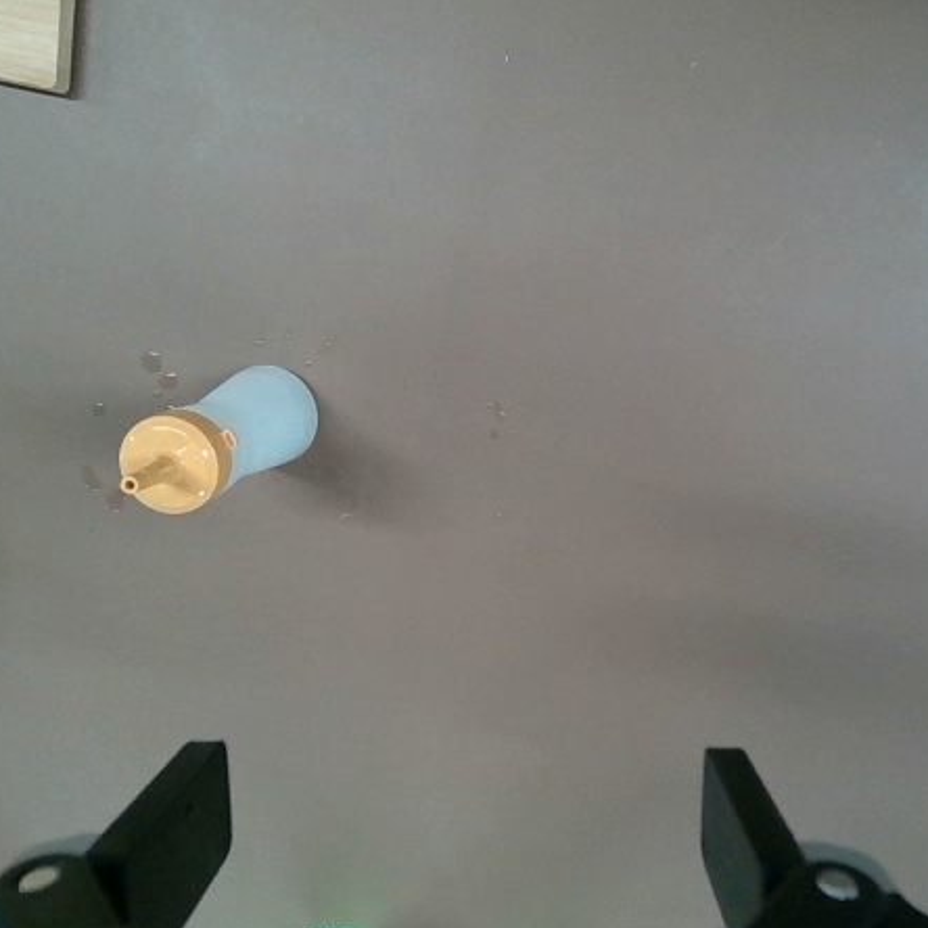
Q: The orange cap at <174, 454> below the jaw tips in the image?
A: No.
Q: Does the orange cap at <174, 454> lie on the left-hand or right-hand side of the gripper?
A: Left.
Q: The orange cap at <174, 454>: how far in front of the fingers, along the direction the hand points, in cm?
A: Approx. 25.9 cm.
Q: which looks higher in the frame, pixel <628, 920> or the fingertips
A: The fingertips.
